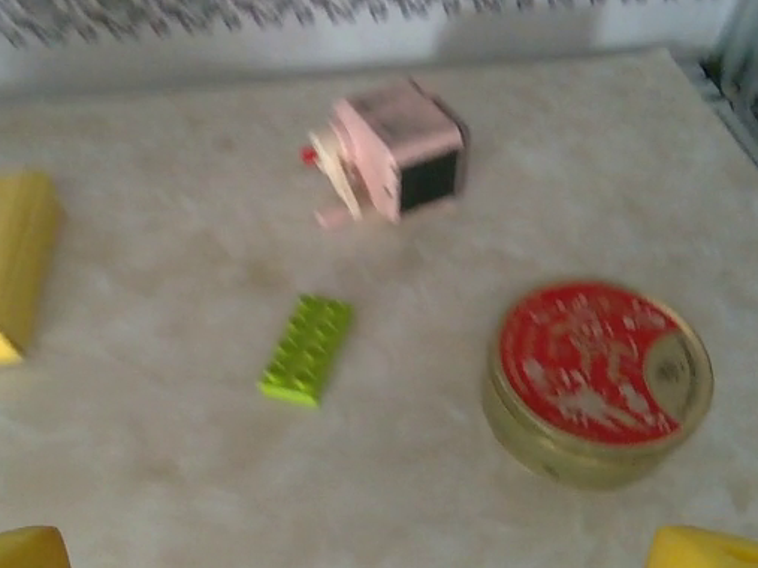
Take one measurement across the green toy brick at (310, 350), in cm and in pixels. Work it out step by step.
Real span ≈ 3.0 cm
Endpoints: (280, 339), (332, 359)
Span in the image = √((332 - 280)² + (359 - 339)²) = 56 px
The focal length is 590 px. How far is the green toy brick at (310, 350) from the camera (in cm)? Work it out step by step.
Distance from the camera = focal length · real span / span in the image = 590 · 3.0 / 56 = 31.6 cm
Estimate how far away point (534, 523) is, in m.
0.26
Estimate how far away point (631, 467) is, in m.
0.25
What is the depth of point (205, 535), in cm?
26.5
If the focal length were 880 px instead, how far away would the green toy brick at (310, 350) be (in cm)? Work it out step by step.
Distance from the camera = focal length · real span / span in the image = 880 · 3.0 / 56 = 47.1 cm
